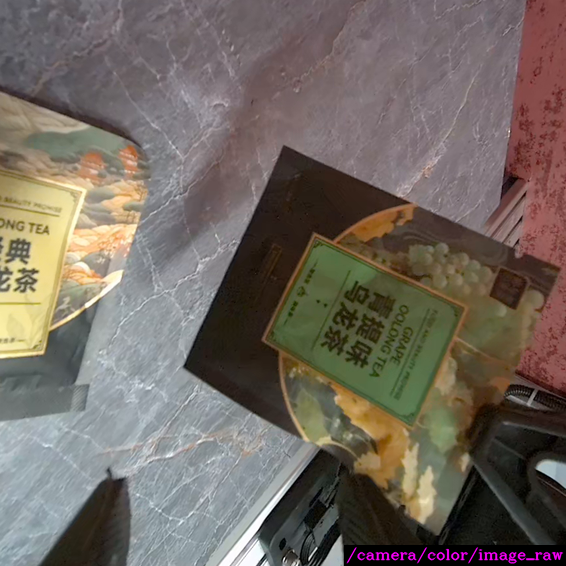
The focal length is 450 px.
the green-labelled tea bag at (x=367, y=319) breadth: 9 centimetres
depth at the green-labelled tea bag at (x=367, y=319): 13 centimetres
